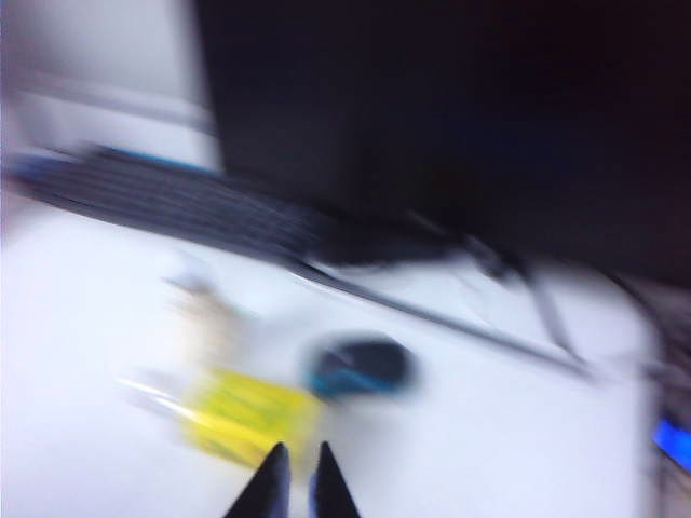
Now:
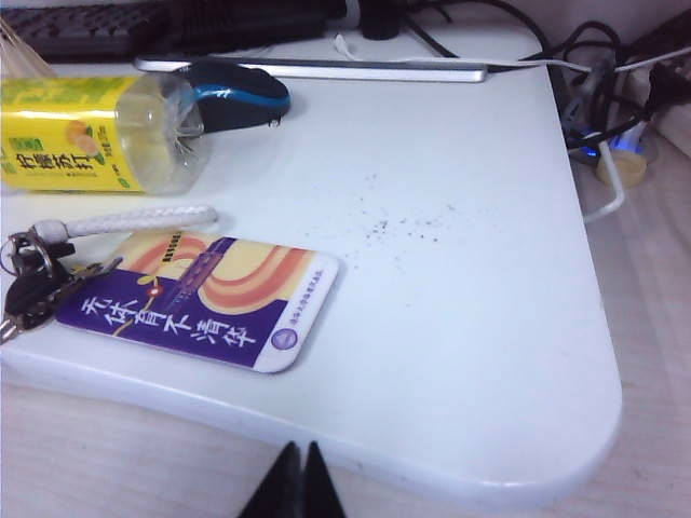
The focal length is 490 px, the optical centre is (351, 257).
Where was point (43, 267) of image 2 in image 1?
out of view
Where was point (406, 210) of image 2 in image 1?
out of view
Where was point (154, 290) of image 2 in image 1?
out of view
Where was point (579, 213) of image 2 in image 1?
out of view
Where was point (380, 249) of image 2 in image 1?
out of view
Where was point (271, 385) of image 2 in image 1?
out of view
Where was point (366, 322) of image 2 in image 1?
out of view
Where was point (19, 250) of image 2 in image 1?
out of view
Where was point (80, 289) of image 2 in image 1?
out of view
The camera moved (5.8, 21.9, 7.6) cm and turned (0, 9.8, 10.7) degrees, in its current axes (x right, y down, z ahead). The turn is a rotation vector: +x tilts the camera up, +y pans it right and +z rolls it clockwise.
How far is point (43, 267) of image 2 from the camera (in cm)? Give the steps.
Same point in image 1: out of view, so can't triangulate
Estimated depth ≈ 21.0 cm
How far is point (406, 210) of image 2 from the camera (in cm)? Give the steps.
Same point in image 1: out of view, so can't triangulate
Estimated depth ≈ 25.8 cm
